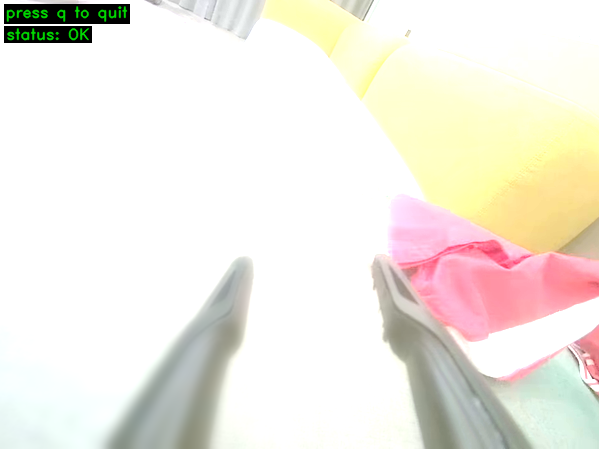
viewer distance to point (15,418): 12 centimeters
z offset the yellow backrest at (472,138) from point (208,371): 68 centimeters
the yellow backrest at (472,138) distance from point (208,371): 86 centimeters
